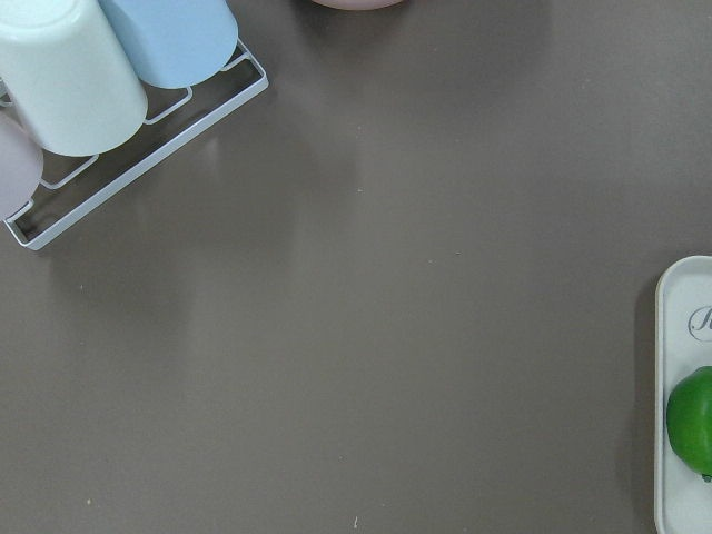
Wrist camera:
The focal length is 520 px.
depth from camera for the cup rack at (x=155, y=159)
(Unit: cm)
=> 40 cm
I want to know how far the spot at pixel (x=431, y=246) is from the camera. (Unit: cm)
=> 40 cm
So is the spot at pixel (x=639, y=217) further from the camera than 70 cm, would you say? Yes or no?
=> No
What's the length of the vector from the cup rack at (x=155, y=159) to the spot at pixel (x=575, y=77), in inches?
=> 14 in
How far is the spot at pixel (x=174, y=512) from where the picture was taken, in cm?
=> 36 cm
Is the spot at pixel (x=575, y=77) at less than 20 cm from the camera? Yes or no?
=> No
